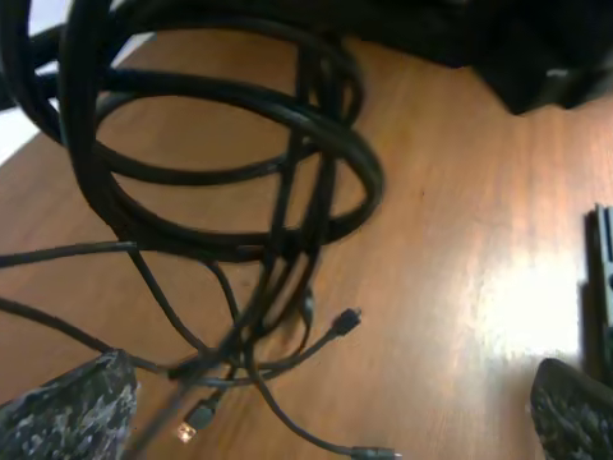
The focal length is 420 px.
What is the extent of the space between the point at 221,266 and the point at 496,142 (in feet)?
1.418

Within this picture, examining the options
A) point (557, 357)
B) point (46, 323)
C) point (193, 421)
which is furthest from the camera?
point (46, 323)

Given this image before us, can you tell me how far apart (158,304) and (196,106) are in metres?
0.329

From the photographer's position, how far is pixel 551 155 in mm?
581

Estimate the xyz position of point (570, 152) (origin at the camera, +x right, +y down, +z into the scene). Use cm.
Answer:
(39.4, -11.6, 58.5)

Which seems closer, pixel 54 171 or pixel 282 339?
pixel 282 339

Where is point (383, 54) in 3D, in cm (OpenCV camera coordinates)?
(14.0, -31.5, 73.4)

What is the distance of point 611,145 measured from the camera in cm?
59.4

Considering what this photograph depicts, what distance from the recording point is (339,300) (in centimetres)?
44.6

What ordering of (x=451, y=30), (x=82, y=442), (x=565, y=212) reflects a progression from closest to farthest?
(x=82, y=442) < (x=451, y=30) < (x=565, y=212)

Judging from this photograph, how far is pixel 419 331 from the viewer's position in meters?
0.425

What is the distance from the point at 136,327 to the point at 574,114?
0.703m

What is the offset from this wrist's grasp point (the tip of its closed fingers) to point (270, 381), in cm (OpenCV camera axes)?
(-4.1, 11.0, 30.2)

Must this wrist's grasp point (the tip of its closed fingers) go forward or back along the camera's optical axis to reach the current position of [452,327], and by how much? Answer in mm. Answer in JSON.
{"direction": "forward", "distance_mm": 332}

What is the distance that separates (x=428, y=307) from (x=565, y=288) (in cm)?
16.7

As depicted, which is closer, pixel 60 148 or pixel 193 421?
pixel 193 421

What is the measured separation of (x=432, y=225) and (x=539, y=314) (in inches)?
6.21

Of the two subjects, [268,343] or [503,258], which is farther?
[503,258]

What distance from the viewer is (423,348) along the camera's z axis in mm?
414

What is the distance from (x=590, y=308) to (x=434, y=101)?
38.3 centimetres

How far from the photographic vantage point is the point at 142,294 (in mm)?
454

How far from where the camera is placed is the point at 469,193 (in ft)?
1.764

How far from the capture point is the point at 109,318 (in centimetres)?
43.9

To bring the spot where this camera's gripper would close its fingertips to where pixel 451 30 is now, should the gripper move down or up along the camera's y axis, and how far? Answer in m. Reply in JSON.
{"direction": "up", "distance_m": 0.087}

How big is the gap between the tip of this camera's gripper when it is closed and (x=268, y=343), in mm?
337

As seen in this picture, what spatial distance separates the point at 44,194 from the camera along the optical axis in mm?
537

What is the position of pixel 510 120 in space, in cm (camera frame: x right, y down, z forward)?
(32.1, -17.2, 62.6)
